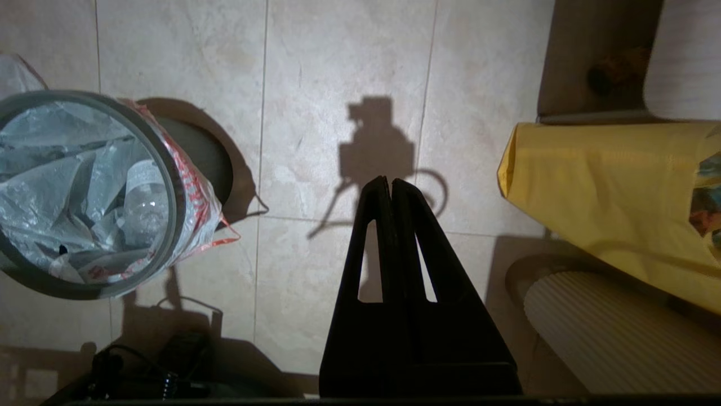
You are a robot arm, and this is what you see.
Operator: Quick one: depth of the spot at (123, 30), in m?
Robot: Around 0.652 meters
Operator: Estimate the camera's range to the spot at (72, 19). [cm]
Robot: Around 64.7 centimeters
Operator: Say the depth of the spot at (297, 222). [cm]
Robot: Around 73.3 centimeters
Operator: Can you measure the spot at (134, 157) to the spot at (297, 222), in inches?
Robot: Around 12.2 inches
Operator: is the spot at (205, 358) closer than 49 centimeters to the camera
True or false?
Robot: False
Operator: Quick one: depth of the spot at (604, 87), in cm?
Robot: Around 64.1 centimeters
